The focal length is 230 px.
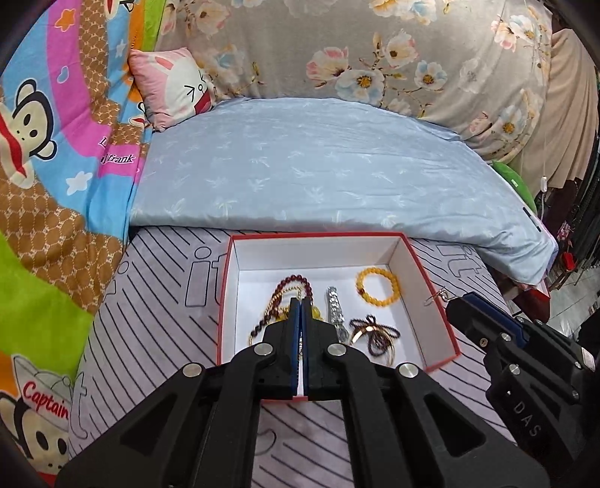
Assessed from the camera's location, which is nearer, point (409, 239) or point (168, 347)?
point (168, 347)

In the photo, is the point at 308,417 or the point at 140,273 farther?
the point at 140,273

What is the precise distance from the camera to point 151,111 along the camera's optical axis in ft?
1.874

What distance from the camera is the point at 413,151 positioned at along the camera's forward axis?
64.6 cm

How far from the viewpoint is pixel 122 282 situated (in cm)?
26.7

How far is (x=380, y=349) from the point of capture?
23.8 cm

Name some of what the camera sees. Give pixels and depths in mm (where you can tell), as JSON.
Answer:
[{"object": "silver watch", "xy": [335, 308], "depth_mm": 271}, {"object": "red box", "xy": [225, 300], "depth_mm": 214}, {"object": "yellow bead bracelet", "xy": [377, 287]}, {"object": "dark bracelet", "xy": [375, 332]}, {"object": "cartoon monkey blanket", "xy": [45, 150]}, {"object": "light blue quilt", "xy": [319, 165], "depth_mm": 472}]

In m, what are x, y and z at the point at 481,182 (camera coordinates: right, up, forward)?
(0.633, 0.215, 0.600)

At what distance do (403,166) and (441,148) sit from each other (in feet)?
1.389

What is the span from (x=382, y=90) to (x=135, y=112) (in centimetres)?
99.2

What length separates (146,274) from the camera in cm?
28.3

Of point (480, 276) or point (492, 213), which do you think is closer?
point (480, 276)

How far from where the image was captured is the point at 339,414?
185mm

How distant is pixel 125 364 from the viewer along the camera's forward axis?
0.187 meters

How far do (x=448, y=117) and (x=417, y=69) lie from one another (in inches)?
11.17

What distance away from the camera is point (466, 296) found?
0.124 m

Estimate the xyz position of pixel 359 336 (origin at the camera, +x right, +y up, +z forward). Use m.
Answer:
(0.069, -0.108, 0.248)

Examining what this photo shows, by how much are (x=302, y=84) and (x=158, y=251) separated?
913mm
